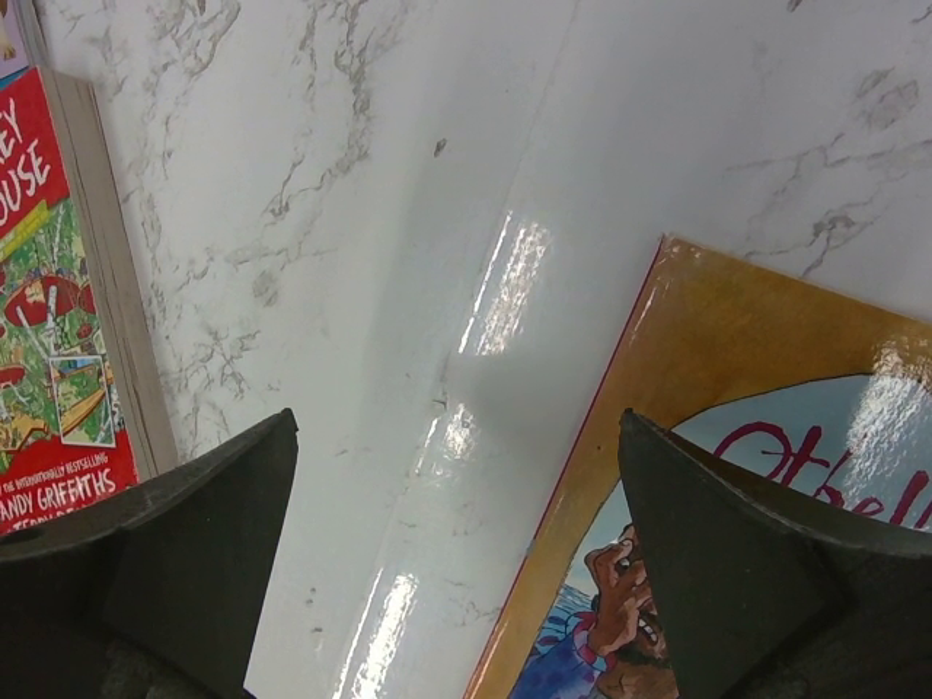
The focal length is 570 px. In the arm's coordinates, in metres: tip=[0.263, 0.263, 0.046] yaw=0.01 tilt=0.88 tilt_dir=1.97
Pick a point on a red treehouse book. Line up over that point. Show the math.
Red treehouse book: pixel (66, 455)
Where the gripper would land: (502, 409)
Offset right in the image ≈ -0.197 m
Offset up in the image ≈ -0.031 m
Image right, in the arm's axes = (cos(yaw), sin(yaw)) = (cos(0.01), sin(0.01)) = (1.000, 0.010)
Image up, in the arm's axes = (-sin(yaw), cos(yaw)) = (-0.010, 1.000)
Move = offset right × image right + offset up × image up = -0.197 × (1.000, 0.010) + (-0.031) × (-0.010, 1.000) = (-0.197, -0.033) m
New position = tip + move = (0.263, 0.263) + (-0.197, -0.033) = (0.066, 0.230) m
Distance to move = √((-0.197)² + (-0.033)²) = 0.200 m
Lined up to begin with (within 0.02 m)? 0.200 ≥ 0.02, so no
